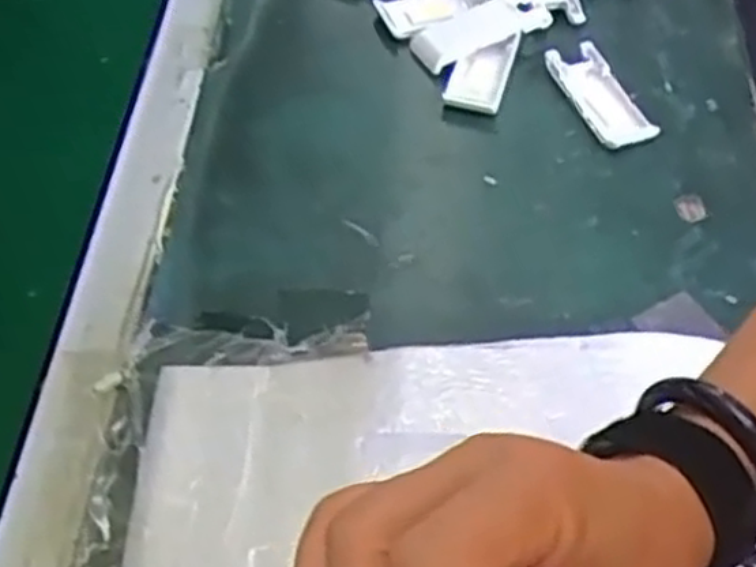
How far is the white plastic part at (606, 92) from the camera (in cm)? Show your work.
Endpoints: (552, 50), (629, 147)
Actual size ≈ 9.1 cm
Size in pixels = √((629 - 552)² + (147 - 50)²) = 124 px
Focal length ≈ 970 px
Distance from the camera = focal length · actual size / size in pixels = 970 · 9.1 / 124 = 71.2 cm
